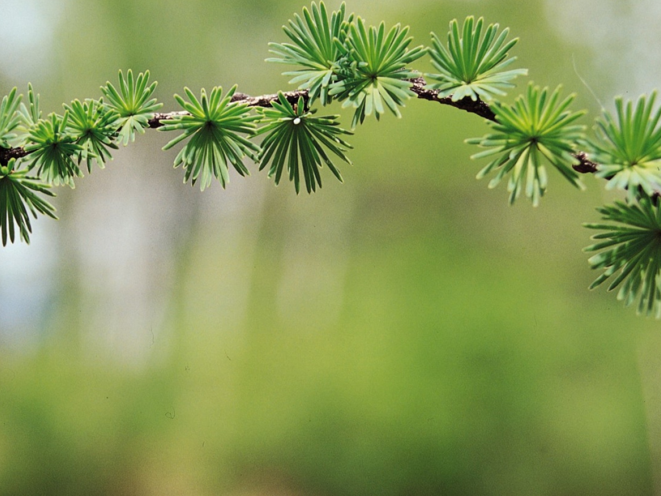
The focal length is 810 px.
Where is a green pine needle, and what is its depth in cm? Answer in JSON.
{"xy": [648, 253], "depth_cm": 18.9}
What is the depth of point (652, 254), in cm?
19.0
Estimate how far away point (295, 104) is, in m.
0.21
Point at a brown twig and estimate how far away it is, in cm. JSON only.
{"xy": [235, 97], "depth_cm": 21.0}
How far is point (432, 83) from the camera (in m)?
0.19
